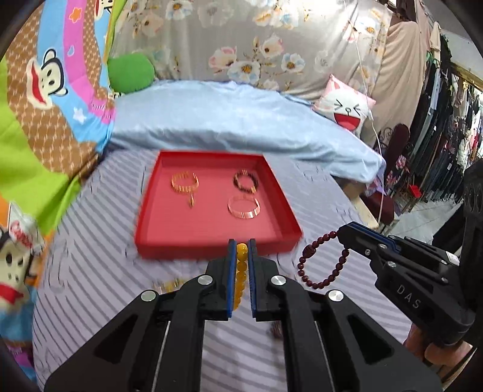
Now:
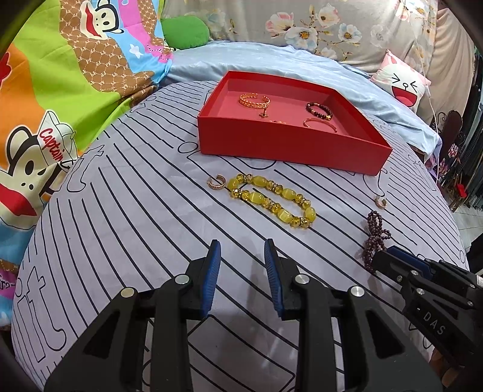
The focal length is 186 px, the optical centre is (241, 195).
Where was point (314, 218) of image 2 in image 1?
hidden
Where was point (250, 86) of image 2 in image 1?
[181, 162]
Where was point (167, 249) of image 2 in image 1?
hidden
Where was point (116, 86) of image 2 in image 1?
[64, 165]
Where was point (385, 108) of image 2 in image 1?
[322, 147]
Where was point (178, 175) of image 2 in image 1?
[129, 281]
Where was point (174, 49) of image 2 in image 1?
[119, 94]
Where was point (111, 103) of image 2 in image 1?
[62, 186]
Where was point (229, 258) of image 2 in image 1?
hidden
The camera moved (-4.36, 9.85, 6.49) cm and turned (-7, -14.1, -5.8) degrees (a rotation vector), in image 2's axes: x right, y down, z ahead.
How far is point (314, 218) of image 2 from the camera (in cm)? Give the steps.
In image 1: hidden, so can't triangulate
Depth by eye ≈ 16.2 cm
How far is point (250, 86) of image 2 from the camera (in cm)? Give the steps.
In image 1: (181, 162)
Lens distortion: too large to triangulate
Depth by eye ≈ 34.7 cm
